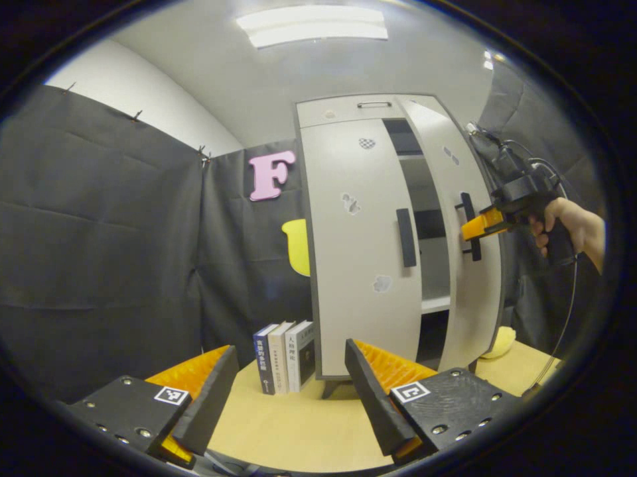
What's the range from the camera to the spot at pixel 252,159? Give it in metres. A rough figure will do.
Roughly 1.29m

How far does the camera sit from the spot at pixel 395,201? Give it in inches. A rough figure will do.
Roughly 20in

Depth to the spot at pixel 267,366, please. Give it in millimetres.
Roughly 591mm

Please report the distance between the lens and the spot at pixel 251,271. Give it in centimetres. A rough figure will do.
Roughly 114cm

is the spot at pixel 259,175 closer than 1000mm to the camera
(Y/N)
N

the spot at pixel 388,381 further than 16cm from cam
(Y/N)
N

